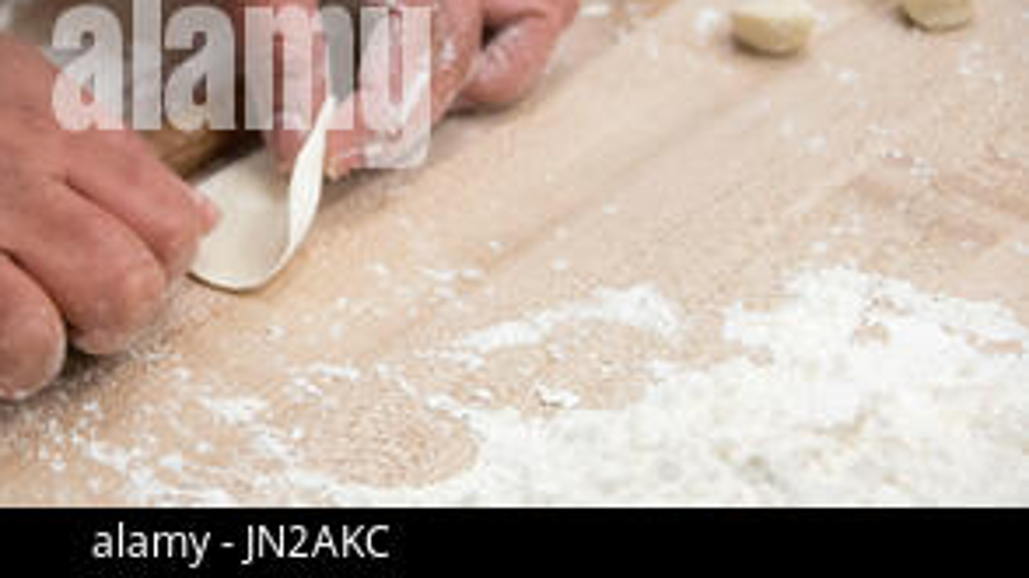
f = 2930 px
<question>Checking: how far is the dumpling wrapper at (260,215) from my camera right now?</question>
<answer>70.0 cm.</answer>
